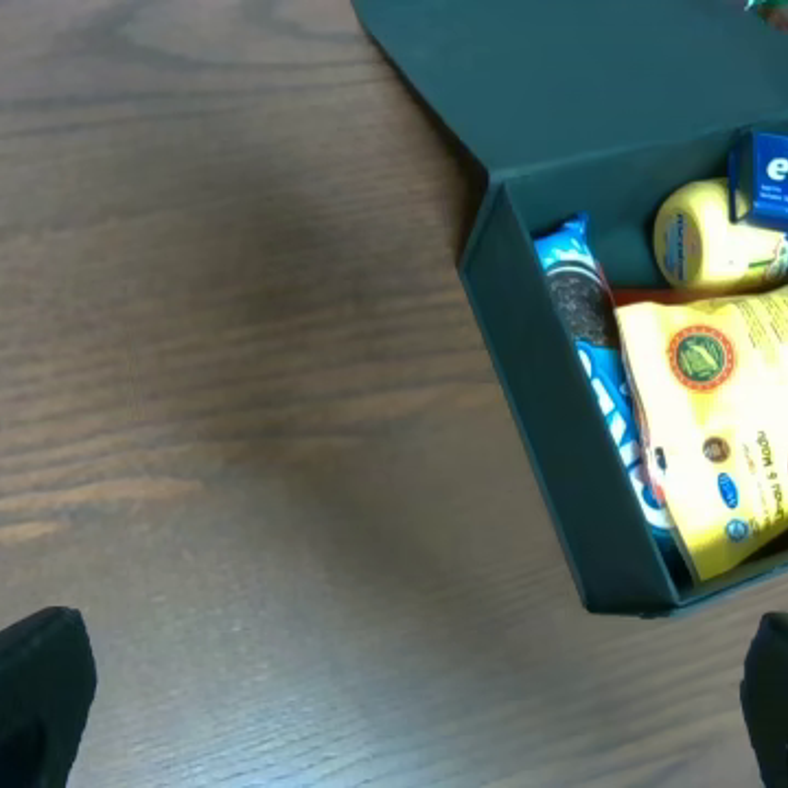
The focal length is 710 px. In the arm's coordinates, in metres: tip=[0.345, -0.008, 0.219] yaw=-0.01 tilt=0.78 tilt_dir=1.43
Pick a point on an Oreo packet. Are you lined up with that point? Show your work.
Oreo packet: at (578, 294)
Where the gripper would land if lowered straight down: (344, 634)
Offset right in the picture ≈ 0.098 m
Offset up in the picture ≈ 0.145 m
Picture right, in the arm's axes = (cos(yaw), sin(yaw)) = (cos(-0.01), sin(-0.01)) = (1.000, -0.010)
Picture up, in the arm's axes = (-sin(yaw), cos(yaw)) = (0.010, 1.000)
Move = offset right × picture right + offset up × picture up = 0.098 × (1.000, -0.010) + 0.145 × (0.010, 1.000) = (0.099, 0.144) m
Goal = tip + move = (0.345, -0.008) + (0.099, 0.144) = (0.444, 0.136) m
Distance to move = √(0.099² + 0.144²) = 0.175 m
Lined up (within 0.02 m)? 0.175 ≥ 0.02, so no
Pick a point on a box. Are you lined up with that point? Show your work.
Box: at (594, 97)
Where the gripper would land if lowered straight down: (344, 634)
Offset right in the picture ≈ 0.106 m
Offset up in the picture ≈ 0.241 m
Picture right, in the arm's axes = (cos(yaw), sin(yaw)) = (cos(-0.01), sin(-0.01)) = (1.000, -0.010)
Picture up, in the arm's axes = (-sin(yaw), cos(yaw)) = (0.010, 1.000)
Move = offset right × picture right + offset up × picture up = 0.106 × (1.000, -0.010) + 0.241 × (0.010, 1.000) = (0.108, 0.240) m
Goal = tip + move = (0.345, -0.008) + (0.108, 0.240) = (0.453, 0.232) m
Distance to move = √(0.108² + 0.240²) = 0.263 m
Lined up (within 0.02 m)? 0.263 ≥ 0.02, so no
